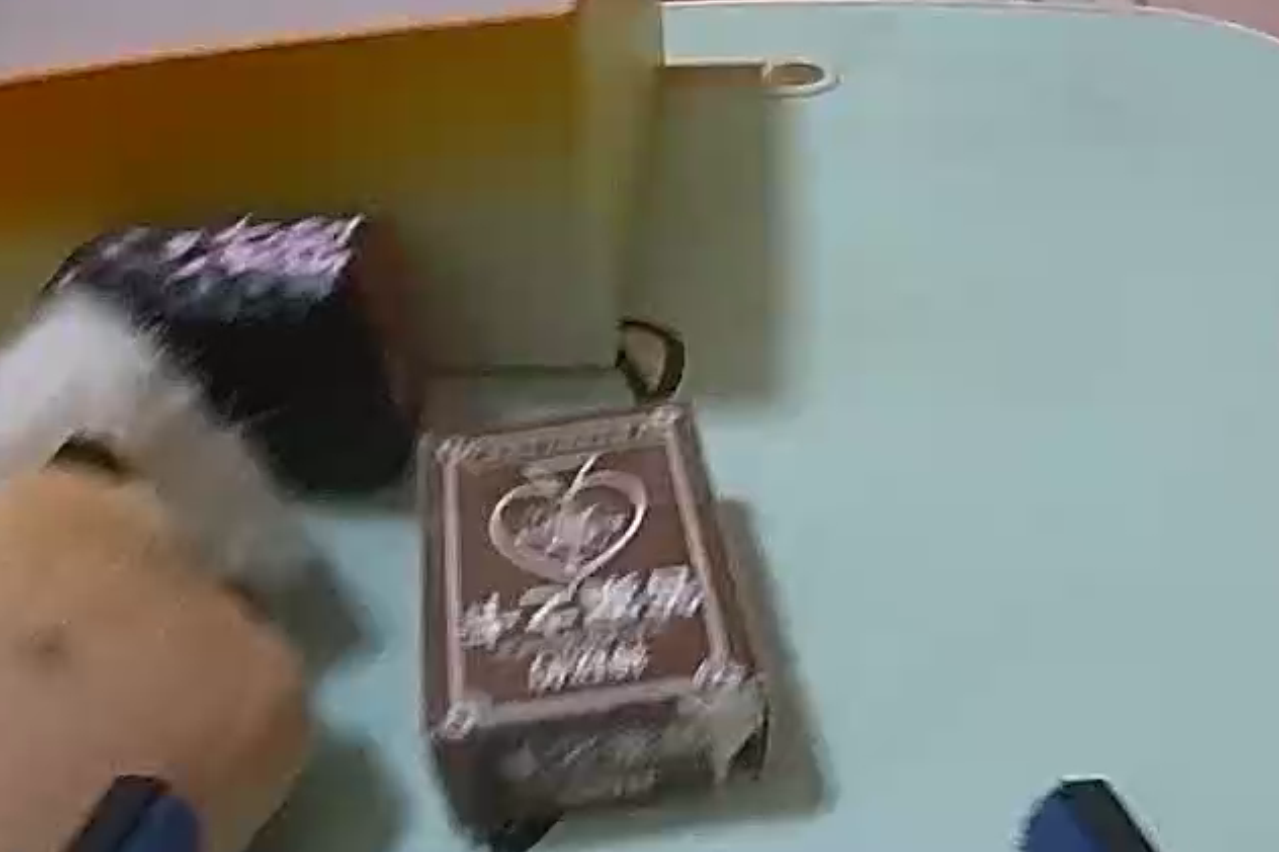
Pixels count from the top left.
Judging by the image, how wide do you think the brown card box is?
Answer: 1.5 inches
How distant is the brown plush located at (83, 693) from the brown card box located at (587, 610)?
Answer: 2.3 inches
